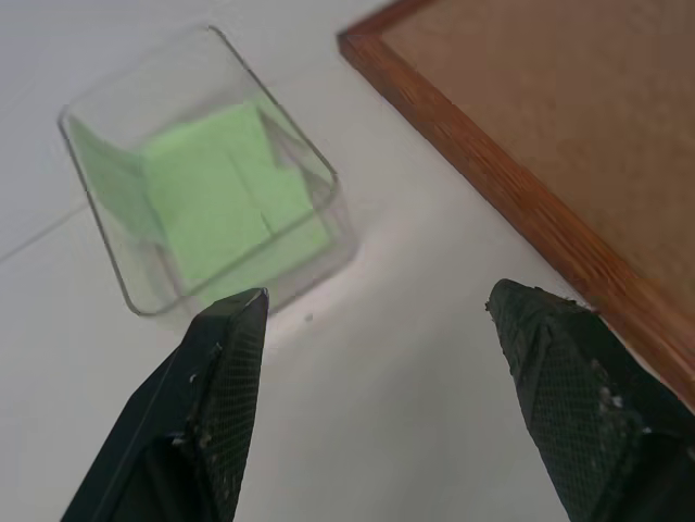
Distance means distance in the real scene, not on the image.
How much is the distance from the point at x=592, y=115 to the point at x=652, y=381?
0.21m

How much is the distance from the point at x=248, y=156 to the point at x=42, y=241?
0.15m

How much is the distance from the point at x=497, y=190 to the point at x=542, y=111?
0.06m

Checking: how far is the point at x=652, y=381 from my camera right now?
0.06m

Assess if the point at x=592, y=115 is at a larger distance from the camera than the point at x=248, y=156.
no

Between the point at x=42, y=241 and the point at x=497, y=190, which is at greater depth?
the point at x=42, y=241

